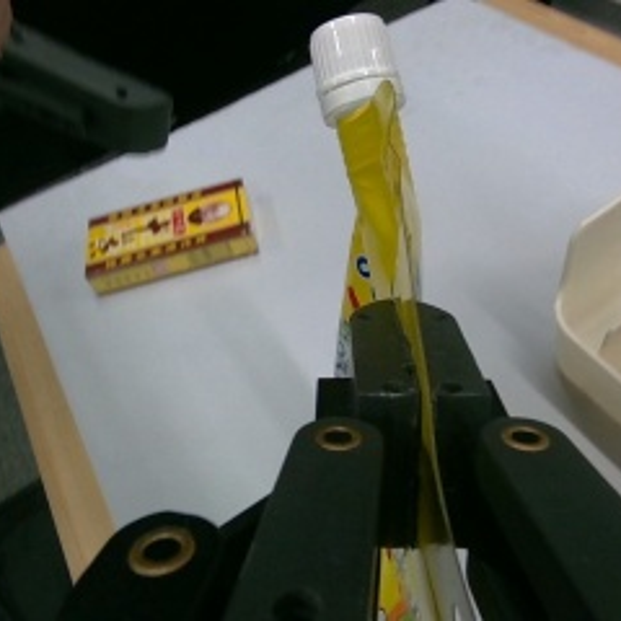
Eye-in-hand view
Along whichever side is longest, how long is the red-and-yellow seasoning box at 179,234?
About 12.0cm.
